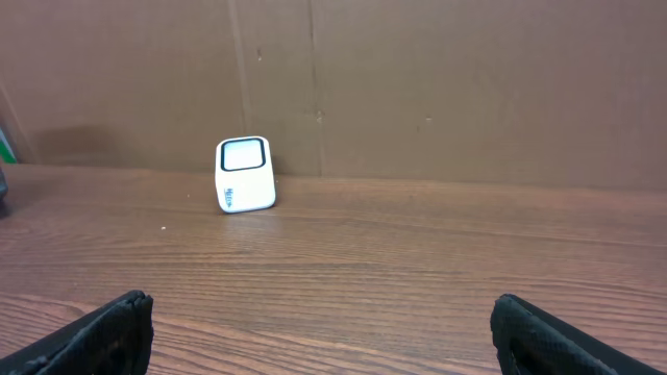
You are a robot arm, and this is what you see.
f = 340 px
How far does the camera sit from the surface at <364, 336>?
Close to 31.0 cm.
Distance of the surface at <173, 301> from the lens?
36.4 cm or so.
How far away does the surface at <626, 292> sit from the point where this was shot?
The camera is 34.2 cm from the surface at <626, 292>.
